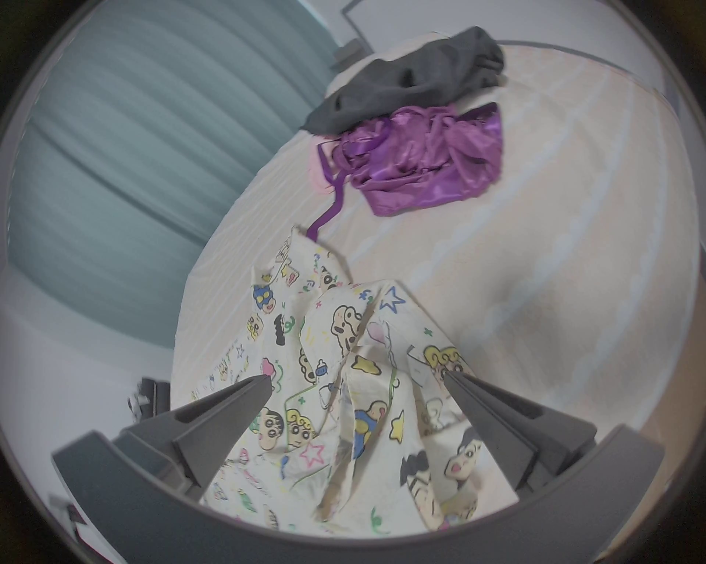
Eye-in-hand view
What's the distance to point (314, 447) from the camera position? Roughly is fine.

15cm

What's the range from the camera to point (256, 344)? Roughly is fine.

27cm

If I'm looking through this camera, how far away is point (407, 240)? Roughly is fine.

20cm

Camera-to-point (503, 253) range? Roughly is fine.

14cm

